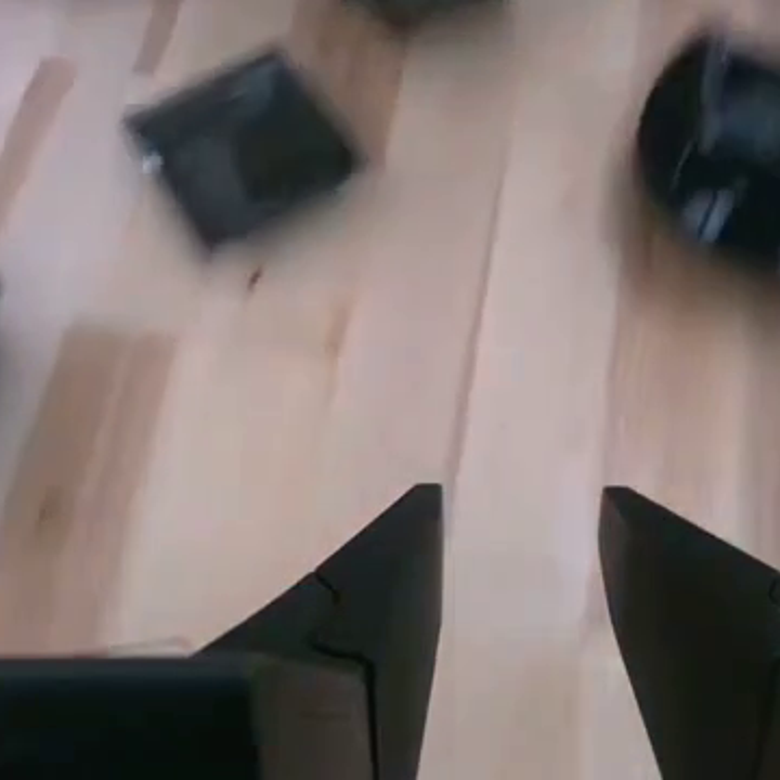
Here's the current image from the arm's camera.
Is the square plate located at (243, 141)'s width under 120 millimeters? Yes or no?
Answer: yes
How far would I have to move to get from the round plate located at (763, 161) to the square plate located at (243, 141) in a straight line (mm)?
Answer: 179
Estimate the camera's range to the square plate located at (243, 141). (in mm)
Answer: 243
What is the depth value of the round plate located at (763, 161) (mm)?
Answer: 238
